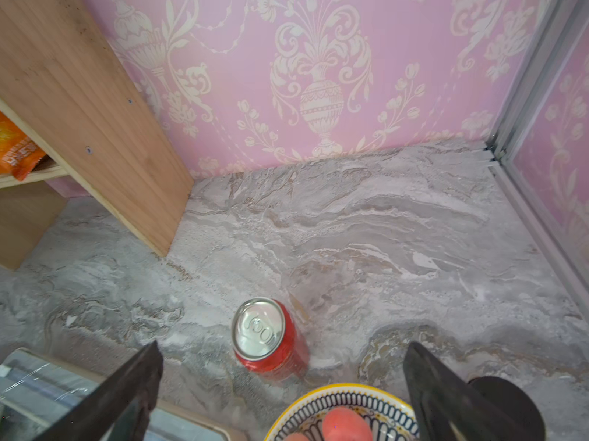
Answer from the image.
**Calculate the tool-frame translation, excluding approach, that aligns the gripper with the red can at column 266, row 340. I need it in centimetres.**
Left by 1.3 cm, down by 10.9 cm.

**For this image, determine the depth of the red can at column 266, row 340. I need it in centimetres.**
22.7 cm.

